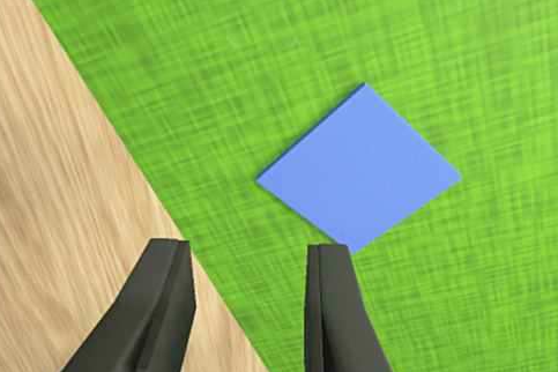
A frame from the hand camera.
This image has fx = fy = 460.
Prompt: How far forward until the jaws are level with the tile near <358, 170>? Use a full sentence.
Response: Only counting the approach direction, the tile near <358, 170> is forward of the fingertip plane by 9.2 cm.

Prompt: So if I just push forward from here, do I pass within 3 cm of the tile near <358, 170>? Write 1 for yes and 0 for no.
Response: 0

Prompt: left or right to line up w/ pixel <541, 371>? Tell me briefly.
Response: To center on pixel <541, 371>, the arm must translate right.

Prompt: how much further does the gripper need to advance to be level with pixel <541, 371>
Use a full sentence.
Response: Only counting the approach direction, pixel <541, 371> is forward of the fingertip plane by 10.4 cm.

